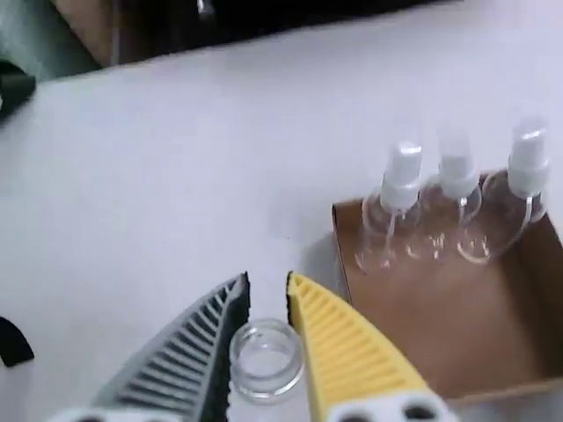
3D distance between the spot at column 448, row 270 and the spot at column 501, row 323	6cm.
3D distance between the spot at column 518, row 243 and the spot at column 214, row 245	26cm.
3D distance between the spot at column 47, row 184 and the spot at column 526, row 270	44cm.
